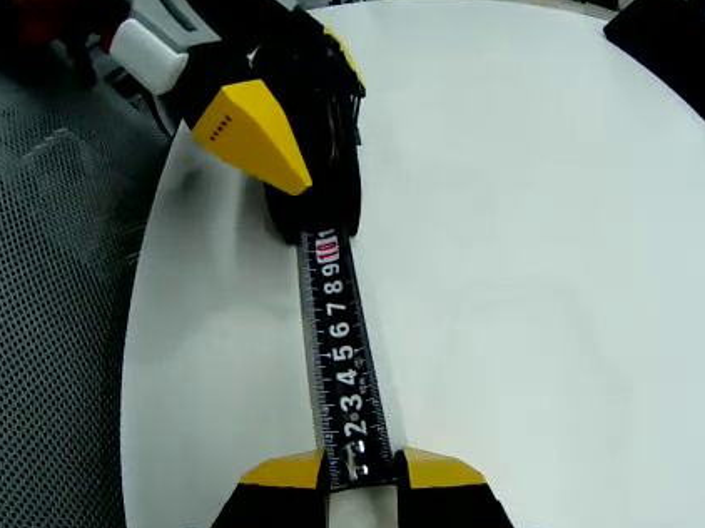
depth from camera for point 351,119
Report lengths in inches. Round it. 6
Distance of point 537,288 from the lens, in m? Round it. 0.15
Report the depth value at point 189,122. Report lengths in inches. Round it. 5
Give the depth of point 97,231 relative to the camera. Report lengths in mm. 187
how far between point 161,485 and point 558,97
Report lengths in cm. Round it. 38
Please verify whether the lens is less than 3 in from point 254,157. nope
